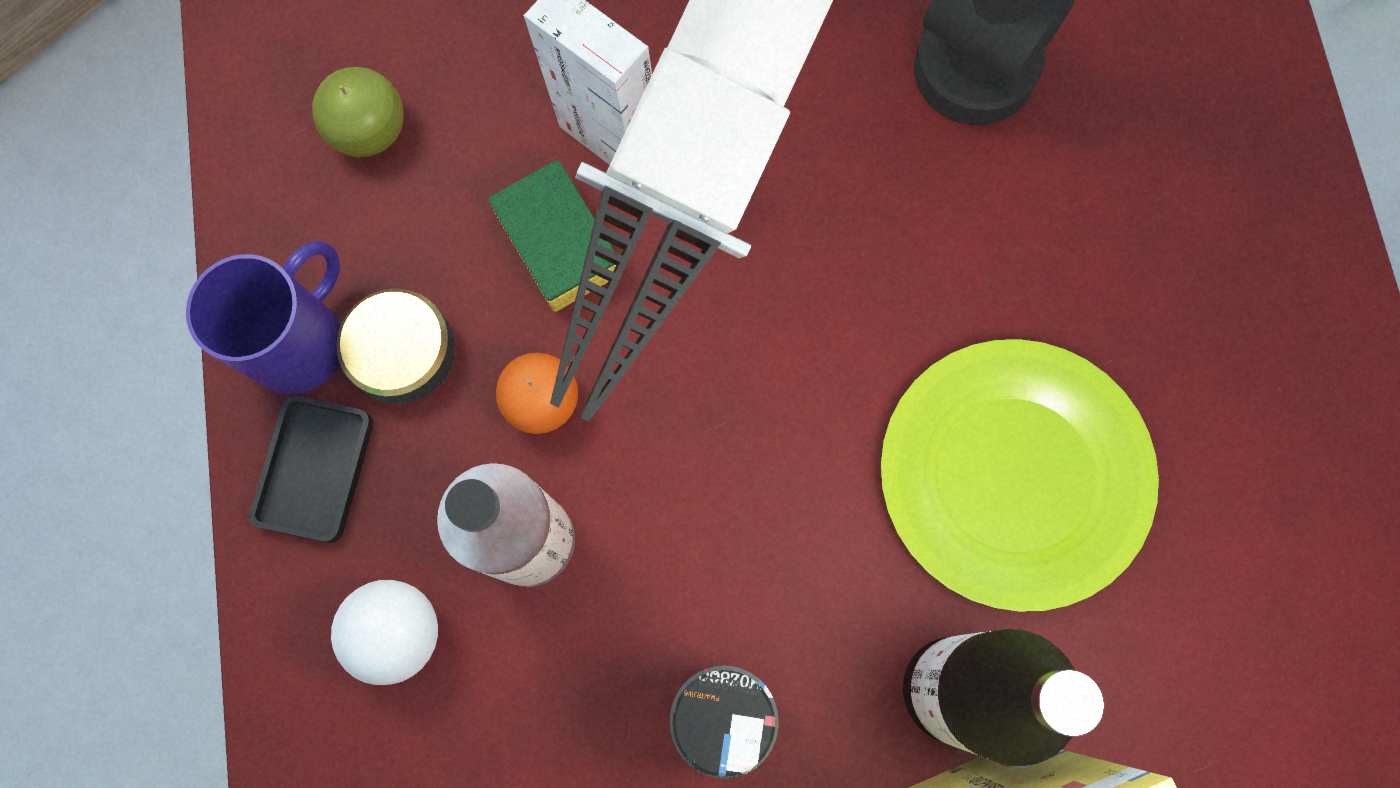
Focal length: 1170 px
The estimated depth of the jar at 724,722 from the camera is 715 millimetres.
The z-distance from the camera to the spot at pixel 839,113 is 956 millimetres.
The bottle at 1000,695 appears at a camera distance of 626 millimetres.
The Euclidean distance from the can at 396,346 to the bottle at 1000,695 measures 508 millimetres.
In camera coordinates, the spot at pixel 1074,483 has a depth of 878 millimetres.
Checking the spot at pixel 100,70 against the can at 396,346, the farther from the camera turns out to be the spot at pixel 100,70.
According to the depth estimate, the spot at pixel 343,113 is 900 millimetres from the camera.
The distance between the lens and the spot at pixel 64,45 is 2056 millimetres.
